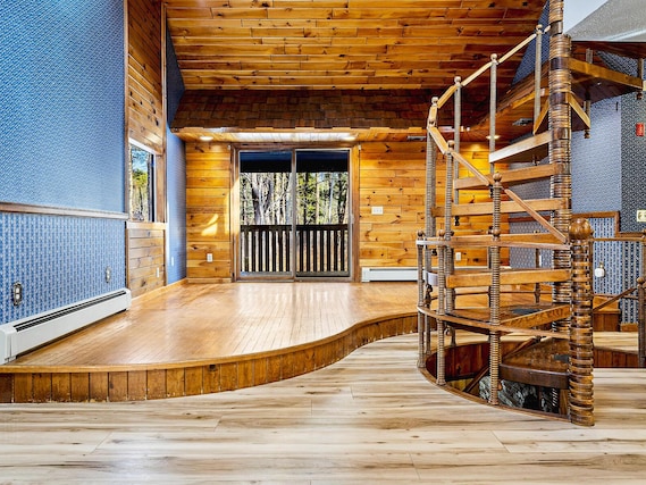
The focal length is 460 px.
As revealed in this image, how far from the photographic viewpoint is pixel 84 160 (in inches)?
139

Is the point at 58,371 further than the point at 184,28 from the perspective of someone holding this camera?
No

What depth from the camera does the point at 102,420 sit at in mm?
2133

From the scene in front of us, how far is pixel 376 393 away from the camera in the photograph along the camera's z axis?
8.19 ft

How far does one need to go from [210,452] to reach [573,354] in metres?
1.70

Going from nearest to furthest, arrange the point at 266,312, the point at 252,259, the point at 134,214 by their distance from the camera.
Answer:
the point at 266,312, the point at 134,214, the point at 252,259

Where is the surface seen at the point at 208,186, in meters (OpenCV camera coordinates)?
(-1.68, -0.81, 6.65)

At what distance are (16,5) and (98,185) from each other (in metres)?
1.47

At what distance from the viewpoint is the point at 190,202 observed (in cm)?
664

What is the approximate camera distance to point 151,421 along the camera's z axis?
2122 mm

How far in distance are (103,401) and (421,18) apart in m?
5.20

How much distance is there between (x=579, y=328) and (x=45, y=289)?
3087 mm

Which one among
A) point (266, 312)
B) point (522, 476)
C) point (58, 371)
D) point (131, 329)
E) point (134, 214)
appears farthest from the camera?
point (134, 214)

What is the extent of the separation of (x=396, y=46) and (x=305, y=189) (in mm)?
3953

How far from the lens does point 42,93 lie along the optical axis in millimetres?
2892

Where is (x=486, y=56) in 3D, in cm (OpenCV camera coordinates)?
(211, -241, 597)

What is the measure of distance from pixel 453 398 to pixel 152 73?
4.65 meters

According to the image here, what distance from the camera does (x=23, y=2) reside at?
266cm

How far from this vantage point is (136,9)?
15.1 ft

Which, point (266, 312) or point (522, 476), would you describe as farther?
point (266, 312)

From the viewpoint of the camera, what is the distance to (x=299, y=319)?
371cm

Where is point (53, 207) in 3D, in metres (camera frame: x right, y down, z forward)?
(-1.77, -0.23, 2.97)

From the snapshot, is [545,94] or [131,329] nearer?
[131,329]
